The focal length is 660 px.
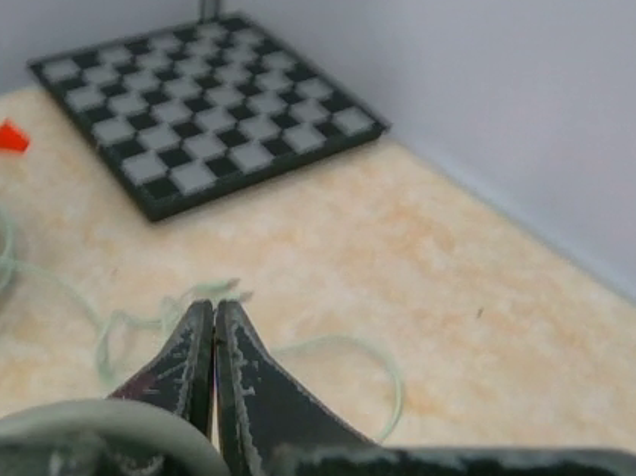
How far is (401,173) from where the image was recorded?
2.445 feet

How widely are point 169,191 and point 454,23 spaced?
0.34 metres

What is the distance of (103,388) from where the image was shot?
49.2 centimetres

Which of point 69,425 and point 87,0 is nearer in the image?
point 69,425

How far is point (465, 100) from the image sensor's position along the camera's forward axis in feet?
2.40

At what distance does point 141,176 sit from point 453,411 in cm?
35.9

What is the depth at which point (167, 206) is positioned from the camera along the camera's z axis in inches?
24.31

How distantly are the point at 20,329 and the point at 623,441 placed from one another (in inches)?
19.23

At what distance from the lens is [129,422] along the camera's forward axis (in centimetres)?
7.9

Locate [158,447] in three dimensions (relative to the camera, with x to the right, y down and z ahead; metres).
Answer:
(-0.018, 0.023, 0.071)

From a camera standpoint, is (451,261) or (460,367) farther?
(451,261)

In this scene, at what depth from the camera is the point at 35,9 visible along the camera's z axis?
75.5cm

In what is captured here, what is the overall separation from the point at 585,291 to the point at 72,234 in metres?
0.49

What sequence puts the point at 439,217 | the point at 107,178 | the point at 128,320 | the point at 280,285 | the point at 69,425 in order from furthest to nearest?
the point at 439,217 > the point at 107,178 > the point at 280,285 > the point at 128,320 > the point at 69,425

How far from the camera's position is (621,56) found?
603mm

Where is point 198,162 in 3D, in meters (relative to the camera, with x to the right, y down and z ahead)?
(-0.126, -0.078, 0.669)

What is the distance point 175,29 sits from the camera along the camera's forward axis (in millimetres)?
859
